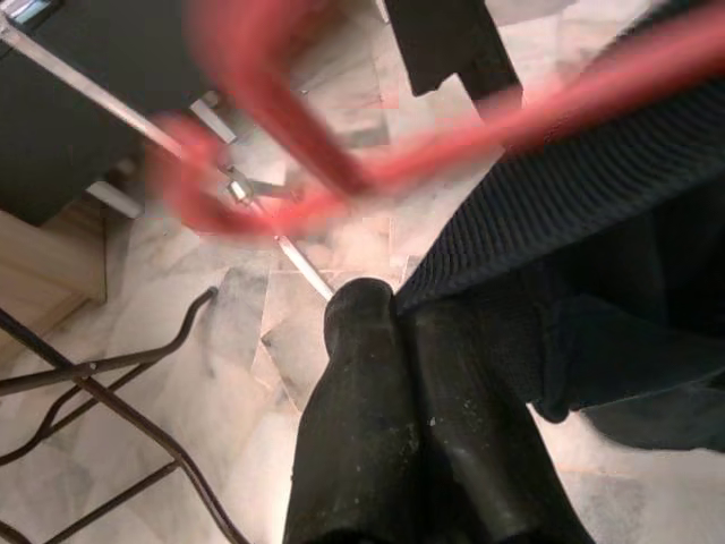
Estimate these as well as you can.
1. Measured from the camera, is pixel (164,133) farther than pixel (415,300)? Format: JSON
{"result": true}
2. Measured from the camera, is pixel (437,295) farther than pixel (61,70)? Format: JSON
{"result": false}
3. Measured from the camera, is pixel (534,49) farther than pixel (606,499)? Format: JSON
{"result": true}
